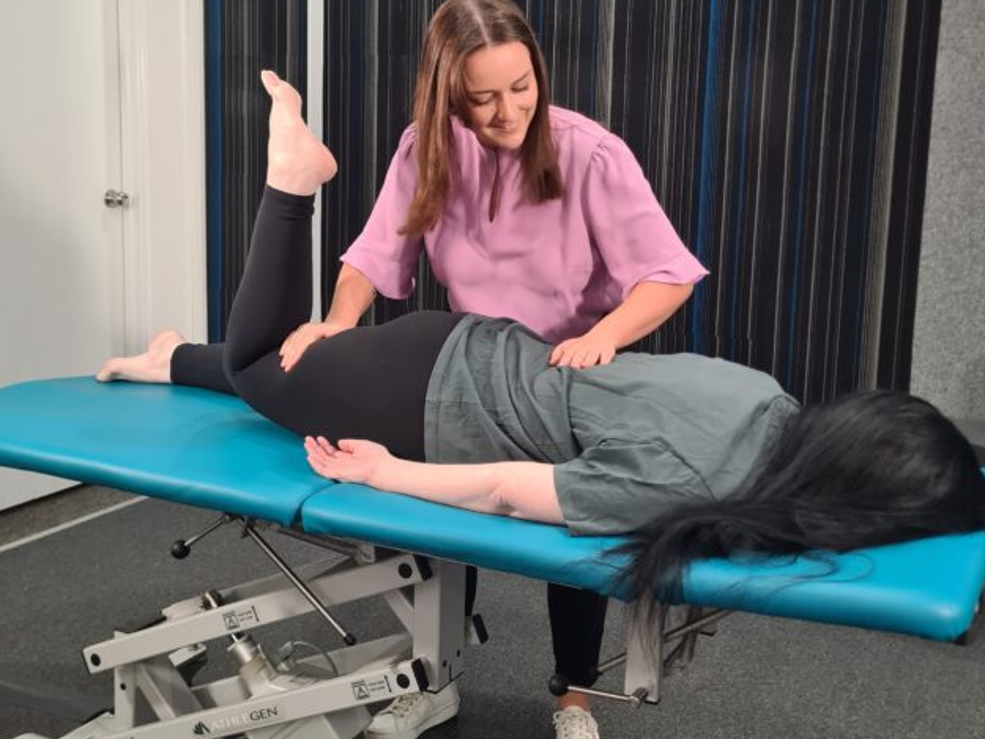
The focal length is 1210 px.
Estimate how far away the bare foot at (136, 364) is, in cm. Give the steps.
Opposite edges: (98, 380), (181, 337)
True span ≈ 18.8 cm
Apparent span = √((181 − 98)² + (380 − 337)²) = 93 px
Depth = focal length × true span / apparent span = 1210 × 18.8 / 93 = 244.6 cm
